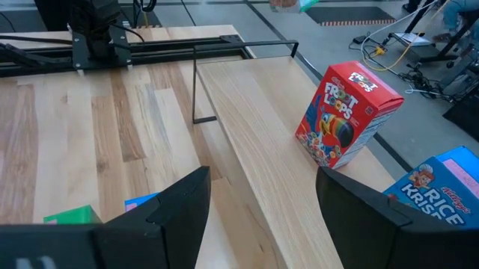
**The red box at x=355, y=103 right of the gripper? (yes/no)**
yes

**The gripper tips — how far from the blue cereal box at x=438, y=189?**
roughly 17 cm

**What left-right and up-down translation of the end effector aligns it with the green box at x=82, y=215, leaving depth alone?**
18 cm to the left, 11 cm down

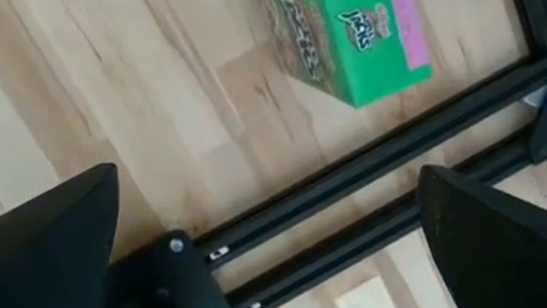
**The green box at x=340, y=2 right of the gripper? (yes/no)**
yes

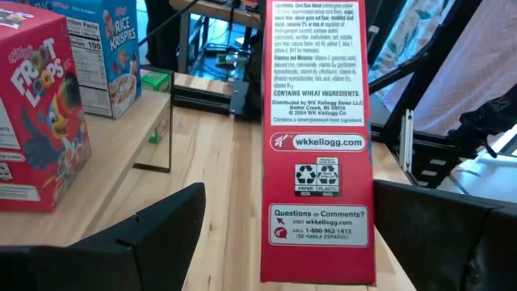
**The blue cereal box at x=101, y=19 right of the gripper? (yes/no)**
no

